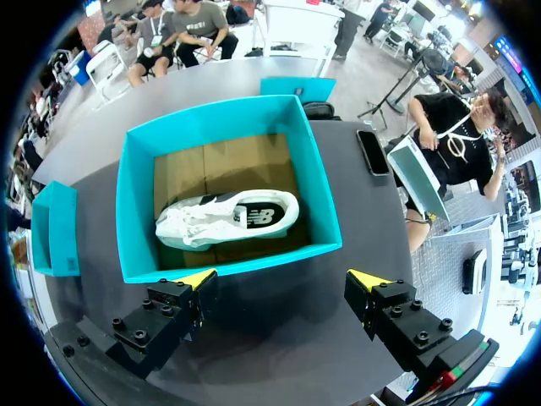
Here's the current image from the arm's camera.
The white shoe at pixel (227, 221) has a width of 8.0 centimeters.
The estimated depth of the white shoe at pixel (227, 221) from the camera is 27.7 centimeters.
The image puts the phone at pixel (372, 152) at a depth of 47.1 centimeters.
